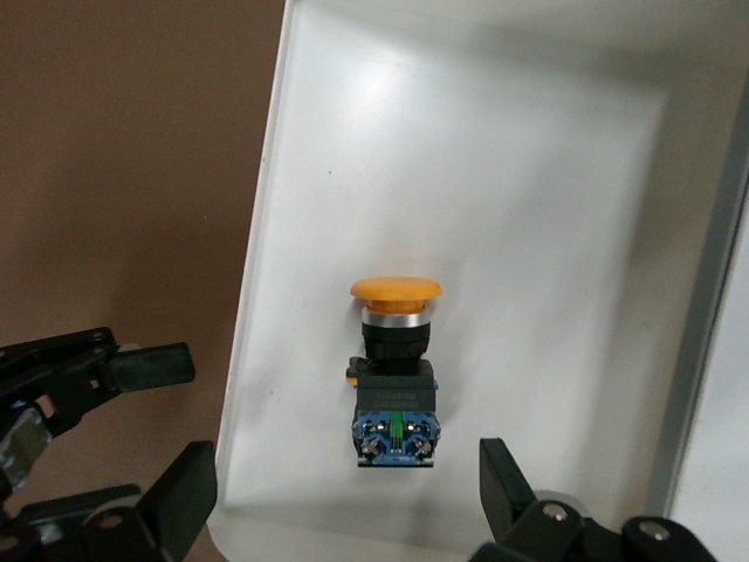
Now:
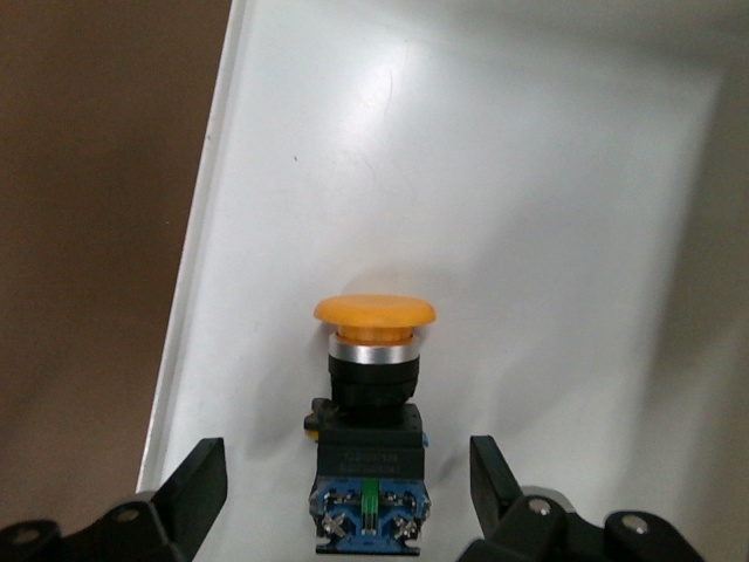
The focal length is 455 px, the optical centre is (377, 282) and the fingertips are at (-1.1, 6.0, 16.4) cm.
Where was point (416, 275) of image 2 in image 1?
[426, 258]
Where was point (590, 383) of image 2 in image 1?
[565, 337]
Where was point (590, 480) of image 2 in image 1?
[564, 413]
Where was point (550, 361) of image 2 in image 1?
[533, 321]
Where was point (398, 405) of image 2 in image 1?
[415, 358]
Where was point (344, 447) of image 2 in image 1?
[376, 390]
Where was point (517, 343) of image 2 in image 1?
[507, 308]
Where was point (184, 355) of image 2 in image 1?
[249, 328]
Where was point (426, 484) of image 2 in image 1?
[437, 415]
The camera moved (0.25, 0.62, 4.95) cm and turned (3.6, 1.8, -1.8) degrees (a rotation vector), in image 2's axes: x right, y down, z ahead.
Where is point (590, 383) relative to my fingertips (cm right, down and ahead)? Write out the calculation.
Match in image 1: (565, 337)
Lens distortion: small
Corrected for the turn = (565, 337) rotated by (-3.6, -1.8, 1.8) degrees = (548, 371)
Parallax in x = 548 − 590 = -42 px
Pixels from centre = 548 − 377 = 171 px
Depth = (focal length × move right − pixels from centre × move ahead) ÷ parallax = (455 × 0.25 − 171 × 4.95) ÷ (-42) = (113.75 − 846.45) ÷ (-42) = -732.7 ÷ (-42) = 17.4 cm
Right of the camera = (x − centre x) × depth ÷ focal length = (590 − 377) × 17.4 ÷ 455 = 8.1 cm
Down from the camera = (y − centre y) × depth ÷ focal length = (383 − 282) × 17.4 ÷ 455 = 3.9 cm
Offset = (right, down, depth) − fingertips = (8.1, 3.9, 17.4) − (-1.1, 6.0, 16.4) = (9.2, -2.1, 1.0) cm
Between the fingers? no
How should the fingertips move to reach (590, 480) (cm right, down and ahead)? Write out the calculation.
Match in image 1: (564, 413)
Lens distortion: small
Corrected for the turn = (564, 413) rotated by (-3.6, -1.8, 1.8) degrees = (546, 448)
Parallax in x = 546 − 590 = -44 px
Pixels from centre = 546 − 377 = 169 px
Depth = (focal length × move right − pixels from centre × move ahead) ÷ parallax = (455 × 0.25 − 169 × 4.95) ÷ (-44) = (113.75 − 836.55) ÷ (-44) = -722.8 ÷ (-44) = 16.4 cm
Right of the camera = (x − centre x) × depth ÷ focal length = (590 − 377) × 16.4 ÷ 455 = 7.7 cm
Down from the camera = (y − centre y) × depth ÷ focal length = (480 − 282) × 16.4 ÷ 455 = 7.1 cm
Offset = (right, down, depth) − fingertips = (7.7, 7.1, 16.4) − (-1.1, 6.0, 16.4) = (8.8, 1.1, 0.0) cm
Between the fingers? no
